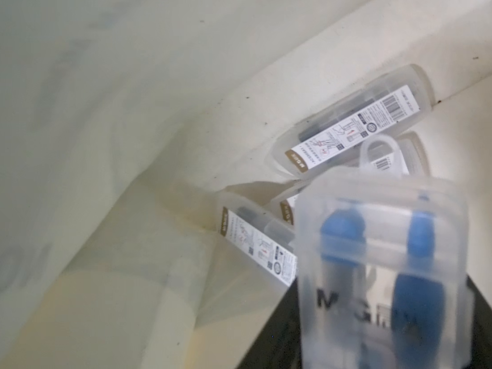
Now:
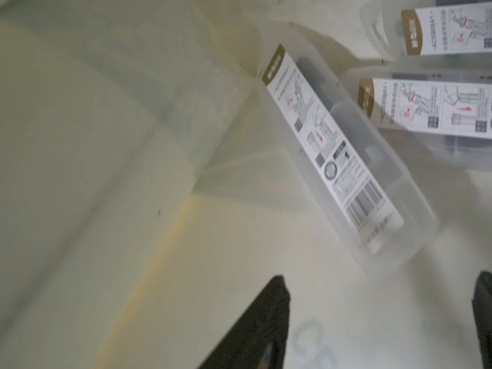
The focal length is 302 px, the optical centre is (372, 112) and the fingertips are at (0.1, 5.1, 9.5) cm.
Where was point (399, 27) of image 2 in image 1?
[289, 160]
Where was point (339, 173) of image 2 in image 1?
[282, 267]
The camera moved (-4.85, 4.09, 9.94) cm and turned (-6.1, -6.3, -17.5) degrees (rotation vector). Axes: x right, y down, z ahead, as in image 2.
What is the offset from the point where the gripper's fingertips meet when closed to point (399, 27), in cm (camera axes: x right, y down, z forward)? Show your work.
In image 1: (289, 160)
Lens distortion: small, but non-square pixels can throw off triangulation
Depth ~ 16.4 cm
Right of the camera ~ 1.4 cm
Down from the camera ~ -4.3 cm
From the fingertips = (right, down, depth) - fingertips = (1.4, -4.3, 16.4) - (0.1, 5.1, 9.5) = (1.3, -9.4, 6.9) cm
Would the fingertips close on that exact spot? no
